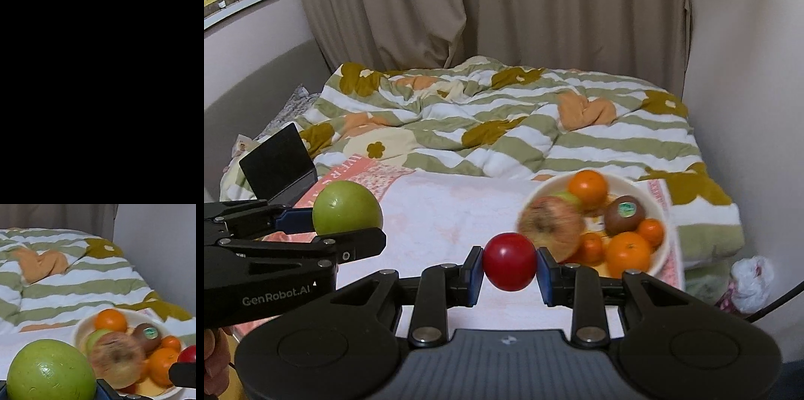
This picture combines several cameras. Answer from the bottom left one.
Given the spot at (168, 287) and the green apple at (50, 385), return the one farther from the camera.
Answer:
spot at (168, 287)
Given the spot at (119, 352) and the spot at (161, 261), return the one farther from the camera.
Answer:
spot at (161, 261)
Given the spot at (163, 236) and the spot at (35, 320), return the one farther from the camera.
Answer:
spot at (163, 236)
